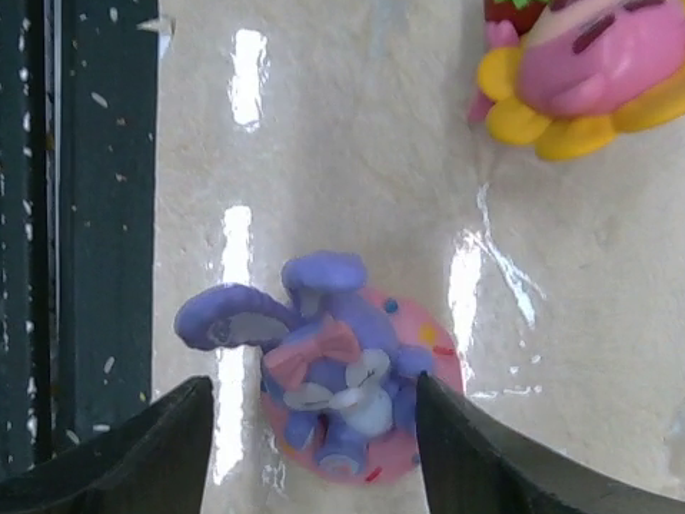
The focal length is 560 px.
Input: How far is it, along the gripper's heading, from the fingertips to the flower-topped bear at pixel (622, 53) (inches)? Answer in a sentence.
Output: Looking down the gripper's axis, the fingertips are behind the flower-topped bear at pixel (622, 53) by 1.3 in.
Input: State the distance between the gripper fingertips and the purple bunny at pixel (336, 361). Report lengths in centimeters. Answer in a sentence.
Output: The purple bunny at pixel (336, 361) sits 1.8 cm from the gripper's fingertips.
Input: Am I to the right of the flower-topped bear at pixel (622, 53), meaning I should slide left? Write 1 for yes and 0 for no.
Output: 0
